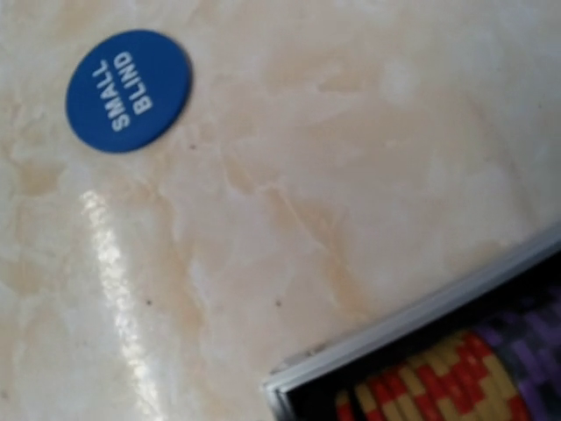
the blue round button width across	4.9 centimetres
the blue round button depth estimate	15.4 centimetres
